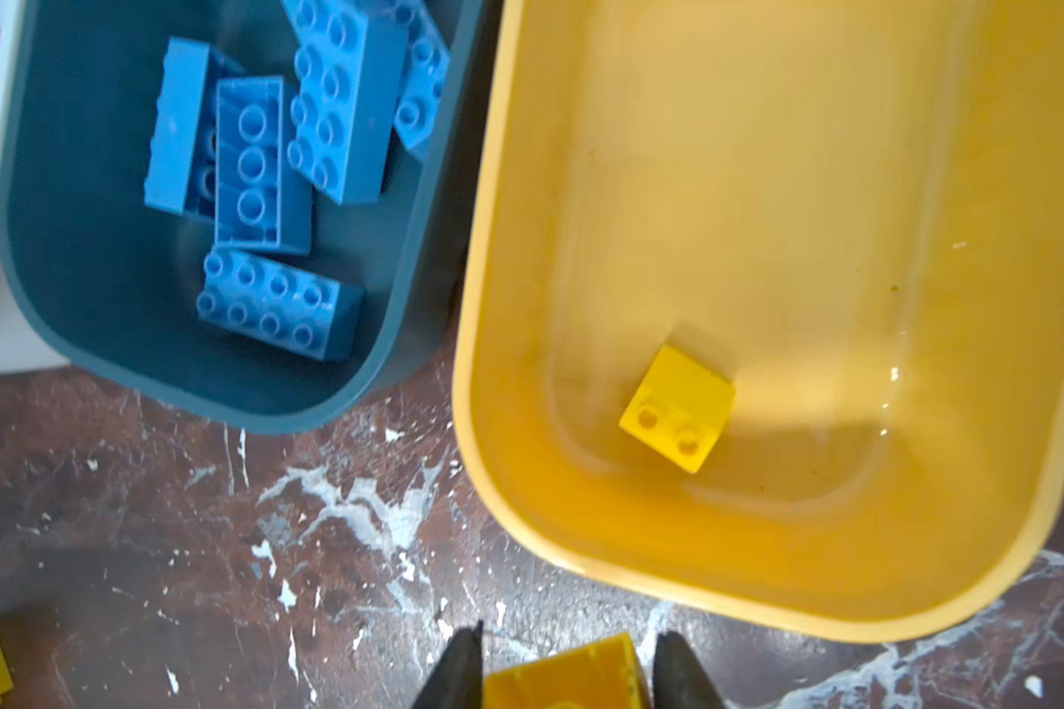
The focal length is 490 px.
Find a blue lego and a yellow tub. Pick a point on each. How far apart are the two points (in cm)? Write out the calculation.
Blue lego: at (270, 301), depth: about 20.7 cm
Yellow tub: at (817, 145), depth: about 18.5 cm
Difference across the image: about 22.7 cm
Depth difference = 20.7 - 18.5 = 2.2 cm
Straight-line distance = sqrt(difference across the image^2 + depth difference^2) = sqrt(22.7^2 + 2.2^2) = 22.8 cm
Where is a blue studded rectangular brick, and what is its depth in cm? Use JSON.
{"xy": [178, 186], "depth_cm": 19.9}
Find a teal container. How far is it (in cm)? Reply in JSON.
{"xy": [101, 258], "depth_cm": 20.1}
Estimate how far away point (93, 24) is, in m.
0.184
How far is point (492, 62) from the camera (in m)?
0.156
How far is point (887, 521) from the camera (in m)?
0.164
